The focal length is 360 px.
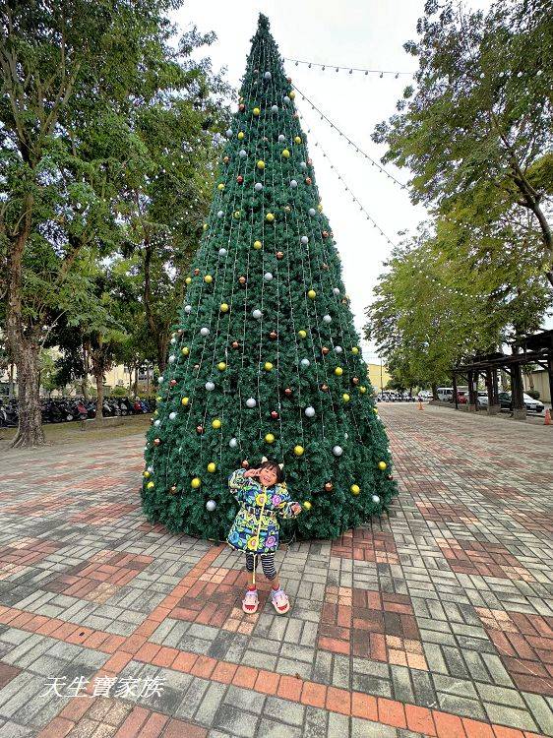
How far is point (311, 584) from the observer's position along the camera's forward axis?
298 cm

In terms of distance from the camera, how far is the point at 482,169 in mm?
7770

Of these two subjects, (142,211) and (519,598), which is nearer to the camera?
(519,598)

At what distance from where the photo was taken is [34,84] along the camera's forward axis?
32.3 feet

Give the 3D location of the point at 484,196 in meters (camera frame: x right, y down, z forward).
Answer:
(5.14, -4.26, 8.88)

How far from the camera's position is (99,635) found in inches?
94.3

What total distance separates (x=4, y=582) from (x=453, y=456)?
8360 millimetres

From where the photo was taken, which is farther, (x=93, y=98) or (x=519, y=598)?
(x=93, y=98)

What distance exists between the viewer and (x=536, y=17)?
6547 millimetres

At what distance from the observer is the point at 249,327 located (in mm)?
3879

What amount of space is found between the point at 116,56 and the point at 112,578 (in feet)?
41.5

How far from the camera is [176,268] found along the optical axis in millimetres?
16469

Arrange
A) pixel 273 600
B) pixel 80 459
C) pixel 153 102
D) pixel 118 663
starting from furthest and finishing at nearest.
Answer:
pixel 153 102 > pixel 80 459 > pixel 273 600 > pixel 118 663

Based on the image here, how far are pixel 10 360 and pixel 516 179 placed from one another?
684 inches

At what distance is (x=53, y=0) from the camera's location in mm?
8602

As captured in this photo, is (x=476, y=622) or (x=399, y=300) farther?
(x=399, y=300)

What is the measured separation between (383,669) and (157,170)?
14.1 m

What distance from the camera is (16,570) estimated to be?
3.28 m

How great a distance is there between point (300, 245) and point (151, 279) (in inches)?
601

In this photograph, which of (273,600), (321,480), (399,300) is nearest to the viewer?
(273,600)

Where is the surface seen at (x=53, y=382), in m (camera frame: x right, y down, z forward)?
(-15.72, 0.94, 25.36)

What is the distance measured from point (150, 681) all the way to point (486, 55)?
11.2 meters

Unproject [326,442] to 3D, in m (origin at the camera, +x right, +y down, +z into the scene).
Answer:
(0.51, 0.76, 3.71)
